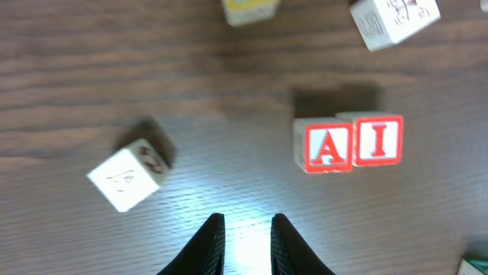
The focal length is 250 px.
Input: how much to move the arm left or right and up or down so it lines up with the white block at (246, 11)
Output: Right: 1 mm and up: 75 mm
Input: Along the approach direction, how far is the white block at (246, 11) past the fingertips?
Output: 85 mm
